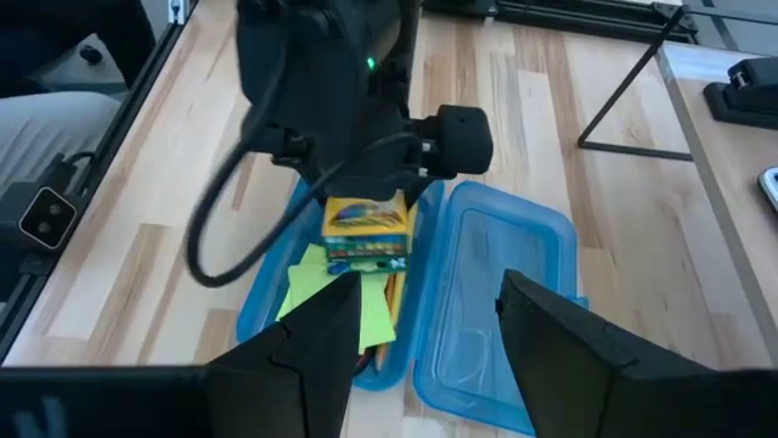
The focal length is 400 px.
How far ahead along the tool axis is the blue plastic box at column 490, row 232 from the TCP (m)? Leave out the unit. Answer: 0.286
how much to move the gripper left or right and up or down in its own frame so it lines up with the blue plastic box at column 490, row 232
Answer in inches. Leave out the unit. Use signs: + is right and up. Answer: (3.5, -3.9)
